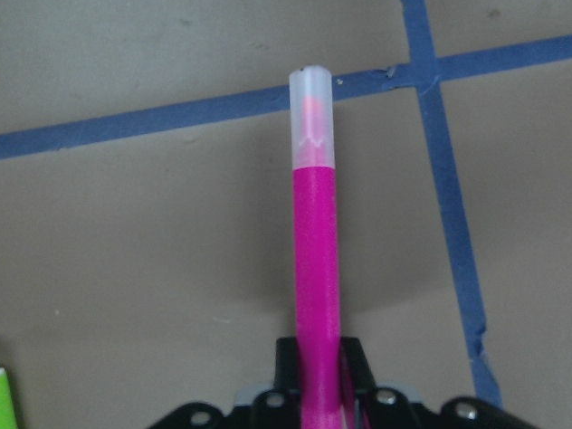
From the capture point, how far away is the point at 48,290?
6.57 inches

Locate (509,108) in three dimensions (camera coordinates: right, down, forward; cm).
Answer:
(9.1, -4.3, 16.9)

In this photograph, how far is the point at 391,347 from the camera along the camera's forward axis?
165mm

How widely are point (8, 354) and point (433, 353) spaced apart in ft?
0.552

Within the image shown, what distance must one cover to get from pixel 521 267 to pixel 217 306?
0.122 metres

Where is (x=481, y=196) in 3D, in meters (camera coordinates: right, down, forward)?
(0.079, -0.007, 0.168)

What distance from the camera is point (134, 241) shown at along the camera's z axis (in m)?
0.167

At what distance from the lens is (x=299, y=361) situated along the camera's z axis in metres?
0.144

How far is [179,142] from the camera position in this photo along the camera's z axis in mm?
169

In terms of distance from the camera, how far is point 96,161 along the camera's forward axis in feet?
0.555

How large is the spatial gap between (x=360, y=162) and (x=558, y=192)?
3.20 inches

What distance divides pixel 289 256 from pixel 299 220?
0.92 inches

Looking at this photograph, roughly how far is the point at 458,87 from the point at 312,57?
61 mm

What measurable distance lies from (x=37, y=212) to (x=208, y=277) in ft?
0.242

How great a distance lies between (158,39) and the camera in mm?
171

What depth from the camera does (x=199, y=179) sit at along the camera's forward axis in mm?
168

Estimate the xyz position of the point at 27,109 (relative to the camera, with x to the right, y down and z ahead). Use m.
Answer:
(-0.105, -0.043, 0.170)

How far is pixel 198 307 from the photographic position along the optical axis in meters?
0.166
